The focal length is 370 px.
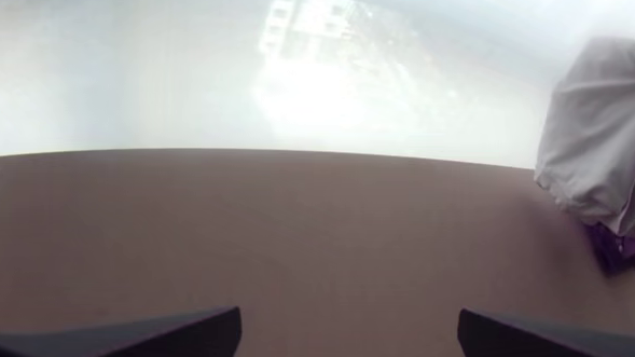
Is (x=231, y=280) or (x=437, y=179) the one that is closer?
(x=231, y=280)

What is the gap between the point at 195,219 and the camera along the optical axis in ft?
1.209

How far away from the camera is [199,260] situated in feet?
1.120

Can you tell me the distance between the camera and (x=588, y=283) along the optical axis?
0.487 metres

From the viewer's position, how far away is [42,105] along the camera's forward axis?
0.456 meters

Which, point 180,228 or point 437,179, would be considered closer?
point 180,228

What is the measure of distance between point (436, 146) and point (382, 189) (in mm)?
313

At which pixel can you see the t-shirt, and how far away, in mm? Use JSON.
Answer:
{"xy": [602, 119], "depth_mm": 409}

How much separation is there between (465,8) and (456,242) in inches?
14.64

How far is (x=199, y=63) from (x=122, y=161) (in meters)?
0.192

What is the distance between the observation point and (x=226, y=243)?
0.362m

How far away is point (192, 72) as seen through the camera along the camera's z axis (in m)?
0.509

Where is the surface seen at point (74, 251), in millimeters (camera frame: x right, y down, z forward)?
(-241, 63, 305)

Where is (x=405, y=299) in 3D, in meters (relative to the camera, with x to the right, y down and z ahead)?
(0.095, 0.129, 0.378)

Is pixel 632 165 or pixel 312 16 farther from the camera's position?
pixel 312 16

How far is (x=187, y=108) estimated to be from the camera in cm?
54.7

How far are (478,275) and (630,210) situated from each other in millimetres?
239

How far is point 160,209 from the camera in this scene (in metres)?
0.363
